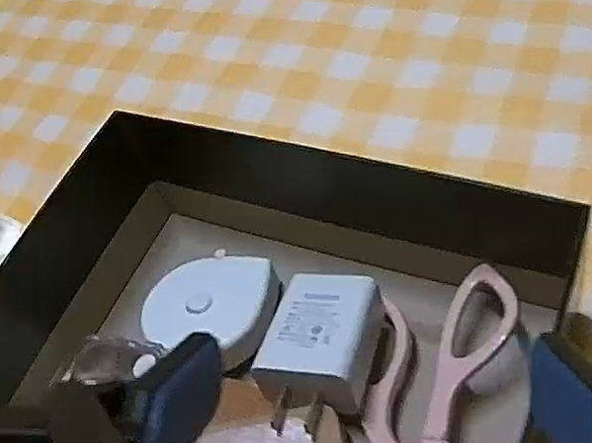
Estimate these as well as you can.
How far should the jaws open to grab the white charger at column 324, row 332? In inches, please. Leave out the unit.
1.5
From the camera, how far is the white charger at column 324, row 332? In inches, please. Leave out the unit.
9.8
